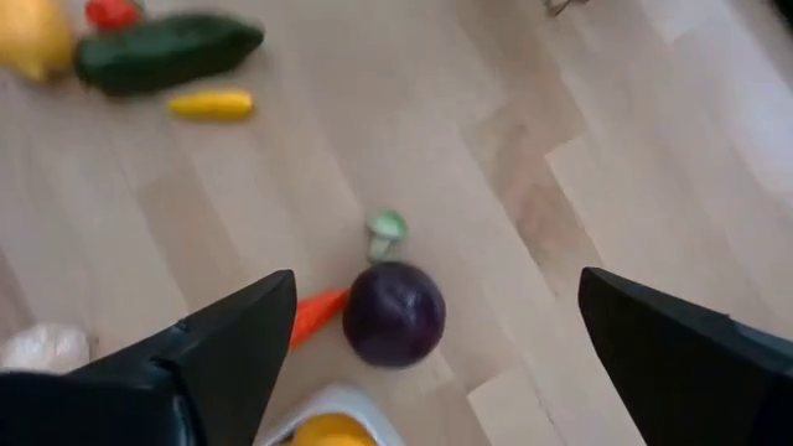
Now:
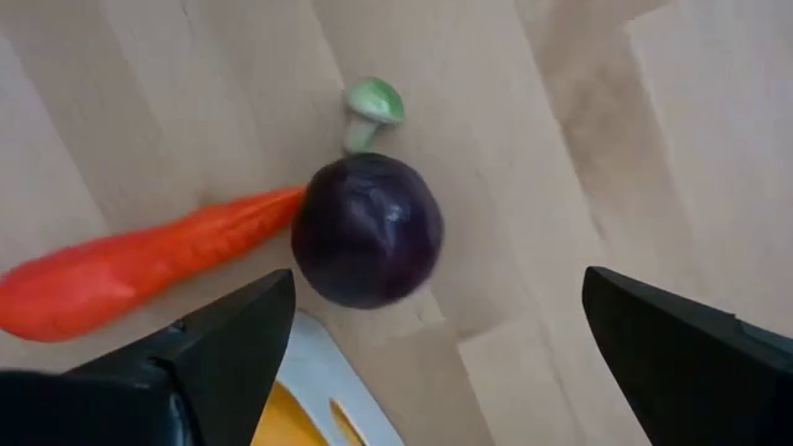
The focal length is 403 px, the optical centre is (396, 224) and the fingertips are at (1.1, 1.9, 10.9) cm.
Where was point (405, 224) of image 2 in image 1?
[420, 305]
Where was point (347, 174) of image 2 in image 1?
[378, 275]
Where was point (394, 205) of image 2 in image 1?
[411, 292]
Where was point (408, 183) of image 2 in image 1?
[418, 278]
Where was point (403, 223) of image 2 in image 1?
[418, 304]
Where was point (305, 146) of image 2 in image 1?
[342, 259]
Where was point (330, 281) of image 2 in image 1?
[370, 351]
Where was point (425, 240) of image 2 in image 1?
[434, 316]
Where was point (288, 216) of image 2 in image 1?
[339, 307]
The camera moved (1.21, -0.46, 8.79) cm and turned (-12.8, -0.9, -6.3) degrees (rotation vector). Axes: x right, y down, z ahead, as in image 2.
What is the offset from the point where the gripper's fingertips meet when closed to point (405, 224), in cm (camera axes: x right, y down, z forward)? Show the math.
Same point in image 1: (420, 305)
Lens distortion: small
With the camera's turn undone = (420, 305) rotated by (12.8, 0.9, 6.3) degrees = (422, 217)
Shift in x = 422 - 405 = 17 px
Pixels from centre = 422 - 396 = 26 px
Depth = (focal length * move right - pixels from centre * move ahead) / shift = (403 * 1.21 - 26 * 8.79) / 17 = (487.63 - 228.54) / 17 = 259.09 / 17 = 15.2 cm
Right of the camera = (x - centre x) * depth / focal length = (405 - 396) * 15.2 / 403 = 0.3 cm
Down from the camera = (y - centre y) * depth / focal length = (224 - 224) * 15.2 / 403 = 0.0 cm
From the fingertips = (right, down, depth) - fingertips = (0.3, 0.0, 15.2) - (1.1, 1.9, 10.9) = (-0.8, -1.9, 4.3) cm
Is that point where the fingertips would close? no
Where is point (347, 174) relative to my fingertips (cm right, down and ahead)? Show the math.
Same point in image 1: (378, 275)
Lens distortion: small
With the camera's turn undone = (378, 275) rotated by (12.8, 0.9, 6.3) degrees = (384, 183)
Shift in x = 384 - 347 = 37 px
Pixels from centre = 384 - 396 = -12 px
Depth = (focal length * move right - pixels from centre * move ahead) / shift = (403 * 1.21 - (-12) * 8.79) / 37 = (487.63 - (-105.48)) / 37 = 593.11 / 37 = 16.0 cm
Right of the camera = (x - centre x) * depth / focal length = (347 - 396) * 16.0 / 403 = -1.9 cm
Down from the camera = (y - centre y) * depth / focal length = (174 - 224) * 16.0 / 403 = -2.0 cm
From the fingertips = (right, down, depth) - fingertips = (-1.9, -2.0, 16.0) - (1.1, 1.9, 10.9) = (-3.0, -3.9, 5.1) cm
Is that point where the fingertips would close? no
